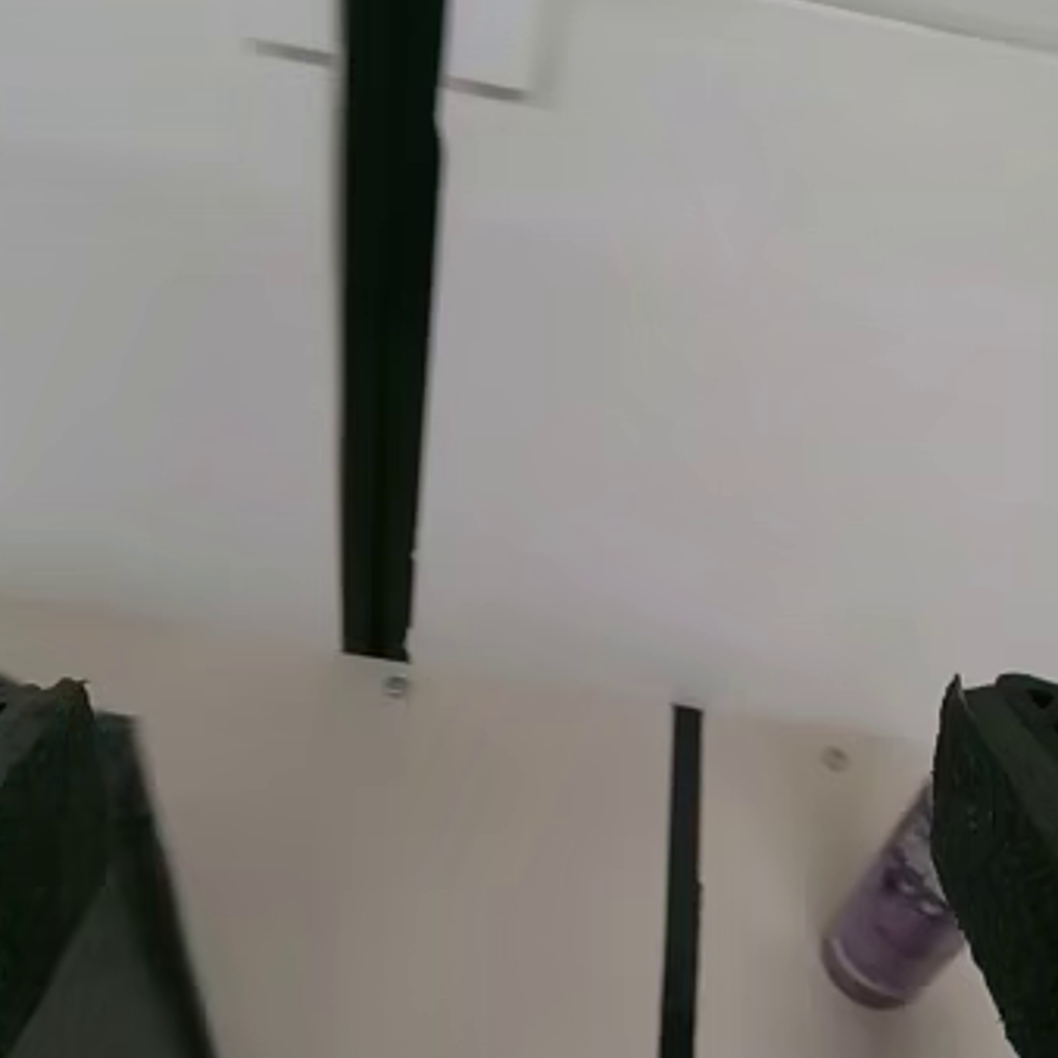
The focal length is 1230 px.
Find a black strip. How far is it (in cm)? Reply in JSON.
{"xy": [394, 42], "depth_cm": 42.5}
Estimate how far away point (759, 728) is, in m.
0.72
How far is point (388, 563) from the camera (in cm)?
64.7
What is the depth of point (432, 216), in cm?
48.2
